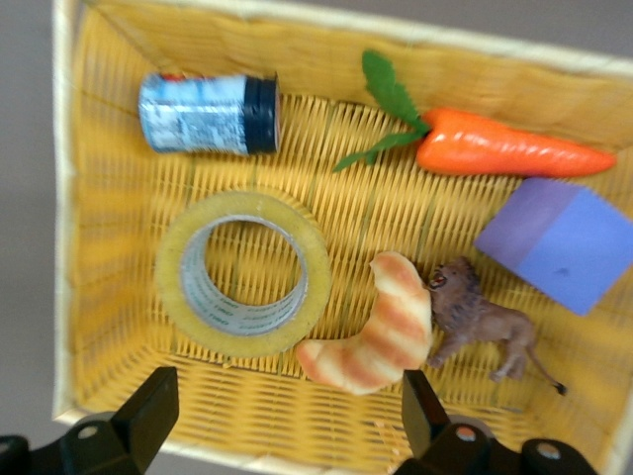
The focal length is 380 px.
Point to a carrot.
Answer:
(504,148)

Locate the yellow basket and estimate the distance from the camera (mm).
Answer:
(61,246), 231 mm

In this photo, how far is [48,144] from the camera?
0.278 metres

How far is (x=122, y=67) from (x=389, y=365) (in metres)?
0.263

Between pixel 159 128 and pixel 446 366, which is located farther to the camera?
pixel 446 366

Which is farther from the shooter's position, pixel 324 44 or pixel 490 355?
pixel 490 355

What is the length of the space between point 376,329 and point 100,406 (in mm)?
204

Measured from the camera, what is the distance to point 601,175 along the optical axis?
0.262 metres

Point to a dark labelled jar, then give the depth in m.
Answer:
(207,113), 0.222 m

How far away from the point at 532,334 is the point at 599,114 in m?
0.152

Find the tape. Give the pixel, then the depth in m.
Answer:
(244,273), 0.299 m

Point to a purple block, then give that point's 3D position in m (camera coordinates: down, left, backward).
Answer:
(559,242), at (0.002, -0.141, -0.223)

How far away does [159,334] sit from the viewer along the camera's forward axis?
1.016 feet

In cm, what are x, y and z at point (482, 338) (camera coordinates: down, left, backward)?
(7.1, -11.6, -27.0)

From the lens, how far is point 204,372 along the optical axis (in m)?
0.304

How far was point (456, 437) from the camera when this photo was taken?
10.2 centimetres

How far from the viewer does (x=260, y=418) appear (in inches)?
11.09

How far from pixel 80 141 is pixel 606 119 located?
314mm

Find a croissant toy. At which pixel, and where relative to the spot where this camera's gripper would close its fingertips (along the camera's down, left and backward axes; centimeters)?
(382, 332), offset (0.7, -5.6, -10.9)

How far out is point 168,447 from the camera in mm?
256

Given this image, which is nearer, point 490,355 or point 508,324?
point 508,324

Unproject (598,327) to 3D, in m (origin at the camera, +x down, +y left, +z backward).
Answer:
(0.061, -0.195, -0.264)

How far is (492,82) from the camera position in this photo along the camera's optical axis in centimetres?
21.9
